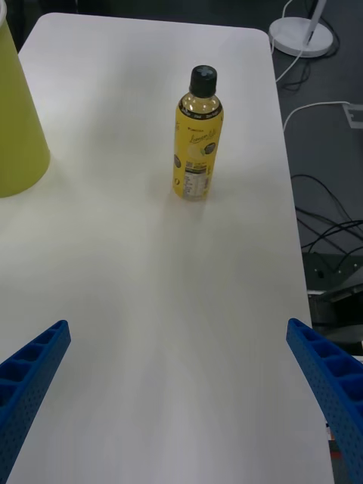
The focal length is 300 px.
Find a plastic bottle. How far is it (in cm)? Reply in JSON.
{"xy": [198, 137], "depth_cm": 36.2}
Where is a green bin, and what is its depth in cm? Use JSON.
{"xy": [15, 129], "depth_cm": 41.2}
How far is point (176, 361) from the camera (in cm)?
37.0
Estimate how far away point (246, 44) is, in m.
0.717
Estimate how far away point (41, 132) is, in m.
0.477
